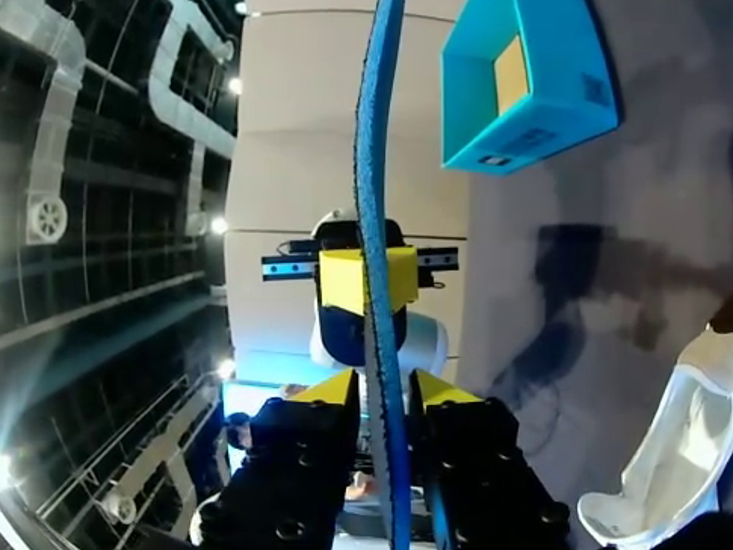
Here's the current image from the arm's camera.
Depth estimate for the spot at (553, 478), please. The camera is 0.37m from the spot at (553, 478).
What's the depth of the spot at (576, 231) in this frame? It's 0.39m away.
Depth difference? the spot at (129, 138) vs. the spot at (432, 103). About 1.90m.
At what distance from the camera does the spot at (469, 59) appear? Around 0.59m.
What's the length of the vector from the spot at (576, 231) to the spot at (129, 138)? Straight line: 5.52m.
